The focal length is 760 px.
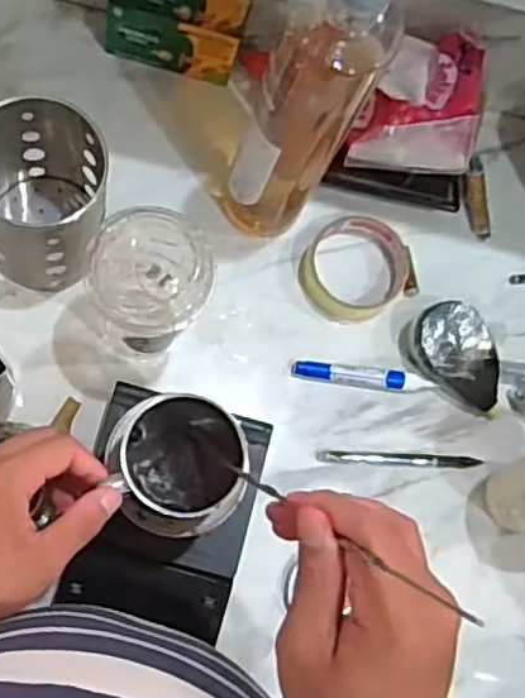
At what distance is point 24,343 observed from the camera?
0.620m

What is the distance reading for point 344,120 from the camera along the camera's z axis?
1.809 ft

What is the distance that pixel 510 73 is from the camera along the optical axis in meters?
0.723

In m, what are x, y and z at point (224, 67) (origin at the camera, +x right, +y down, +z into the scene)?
(-0.038, -0.237, 0.690)

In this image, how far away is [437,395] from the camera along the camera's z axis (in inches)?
26.23

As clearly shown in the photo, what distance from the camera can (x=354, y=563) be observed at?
1.057 feet

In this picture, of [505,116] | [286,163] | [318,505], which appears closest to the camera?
[318,505]

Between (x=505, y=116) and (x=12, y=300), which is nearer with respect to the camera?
(x=12, y=300)

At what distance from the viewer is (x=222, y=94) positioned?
0.717m

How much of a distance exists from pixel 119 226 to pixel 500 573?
0.409m

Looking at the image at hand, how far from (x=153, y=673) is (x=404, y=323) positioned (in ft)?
1.355

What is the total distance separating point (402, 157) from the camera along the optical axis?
0.672 metres

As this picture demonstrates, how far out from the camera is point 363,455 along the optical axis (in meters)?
0.631

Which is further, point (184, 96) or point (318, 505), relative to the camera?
point (184, 96)

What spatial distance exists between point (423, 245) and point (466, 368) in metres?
0.119

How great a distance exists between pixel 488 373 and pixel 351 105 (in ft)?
0.860

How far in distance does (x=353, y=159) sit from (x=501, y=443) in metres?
0.265

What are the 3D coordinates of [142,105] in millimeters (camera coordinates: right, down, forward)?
(-110, -213, 697)

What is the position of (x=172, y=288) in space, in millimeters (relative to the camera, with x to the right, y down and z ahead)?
(-63, -39, 522)

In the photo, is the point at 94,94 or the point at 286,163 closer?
the point at 286,163

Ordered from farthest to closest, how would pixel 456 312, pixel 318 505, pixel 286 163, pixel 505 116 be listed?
pixel 505 116 > pixel 456 312 > pixel 286 163 > pixel 318 505

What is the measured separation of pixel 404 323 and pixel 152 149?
0.869ft

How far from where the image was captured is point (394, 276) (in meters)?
0.692
